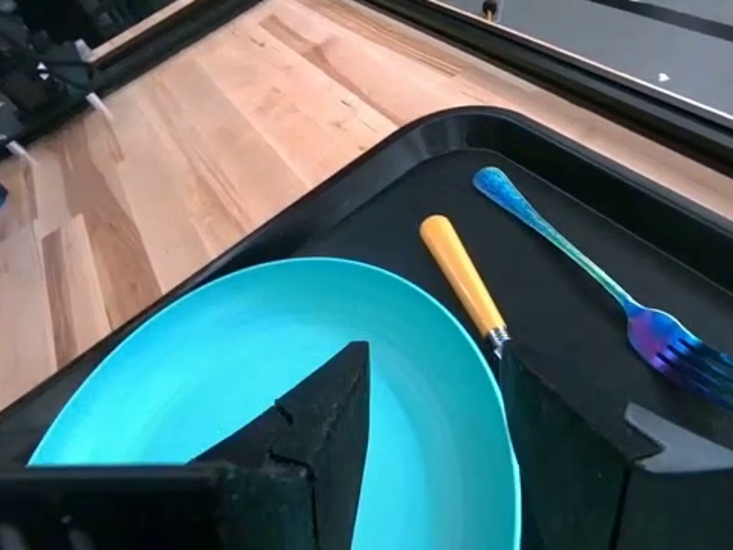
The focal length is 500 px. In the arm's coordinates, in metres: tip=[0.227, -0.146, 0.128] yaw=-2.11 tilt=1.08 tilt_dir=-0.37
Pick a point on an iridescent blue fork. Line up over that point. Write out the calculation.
Iridescent blue fork: at (654, 332)
Spot straight below the gripper: (504, 498)
Offset right in the picture ~ 0.078 m
Offset up in the picture ~ 0.076 m
Picture right, in the arm's axes = (cos(yaw), sin(yaw)) = (cos(-2.11), sin(-2.11)) = (-0.513, -0.858)
Picture up, in the arm's axes = (-sin(yaw), cos(yaw)) = (0.858, -0.513)
Move = offset right * picture right + offset up * picture up = 0.078 * (-0.513, -0.858) + 0.076 * (0.858, -0.513) = (0.025, -0.106) m
Goal = tip + move = (0.227, -0.146) + (0.025, -0.106) = (0.252, -0.252) m
Length of the move = sqrt(0.025**2 + (-0.106)**2) = 0.109 m
Lined up already (within 0.02 m)? 0.109 >= 0.02, so no
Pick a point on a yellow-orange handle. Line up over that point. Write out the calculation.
Yellow-orange handle: at (461, 278)
Spot straight below the gripper: (504, 498)
Offset right in the picture ~ -0.010 m
Offset up in the picture ~ 0.126 m
Picture right, in the arm's axes = (cos(yaw), sin(yaw)) = (cos(-2.11), sin(-2.11)) = (-0.513, -0.858)
Picture up, in the arm's axes = (-sin(yaw), cos(yaw)) = (0.858, -0.513)
Move = offset right * picture right + offset up * picture up = -0.010 * (-0.513, -0.858) + 0.126 * (0.858, -0.513) = (0.113, -0.056) m
Goal = tip + move = (0.227, -0.146) + (0.113, -0.056) = (0.340, -0.202) m
Length of the move = sqrt(0.113**2 + (-0.056)**2) = 0.126 m
Lined up already (within 0.02 m)? 0.126 >= 0.02, so no
